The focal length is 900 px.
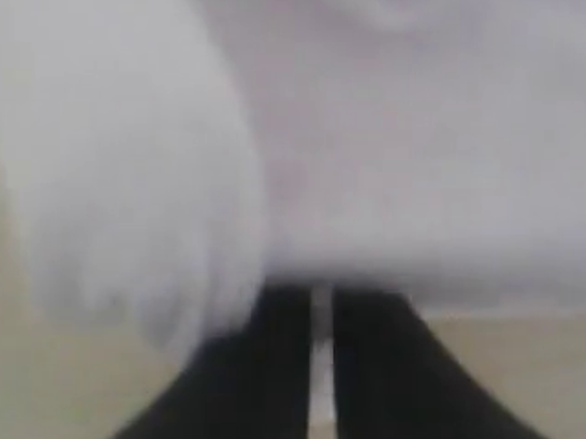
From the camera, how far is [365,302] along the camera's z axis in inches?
4.08

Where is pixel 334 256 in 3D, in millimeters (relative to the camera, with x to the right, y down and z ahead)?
(6, 6, 137)

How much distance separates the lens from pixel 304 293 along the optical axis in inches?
4.21

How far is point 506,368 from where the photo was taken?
0.154 meters

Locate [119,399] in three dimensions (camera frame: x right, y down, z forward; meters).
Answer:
(-0.029, 0.030, 0.158)

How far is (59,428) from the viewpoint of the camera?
15.9 cm

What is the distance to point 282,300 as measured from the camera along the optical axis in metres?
0.104

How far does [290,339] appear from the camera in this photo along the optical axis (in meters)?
0.096

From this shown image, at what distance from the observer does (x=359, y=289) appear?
10.7cm

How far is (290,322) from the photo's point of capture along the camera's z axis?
0.099 metres

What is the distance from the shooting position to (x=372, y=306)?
103mm

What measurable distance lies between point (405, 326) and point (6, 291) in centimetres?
8.3

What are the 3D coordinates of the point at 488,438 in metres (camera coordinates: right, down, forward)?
(0.016, 0.018, 0.077)
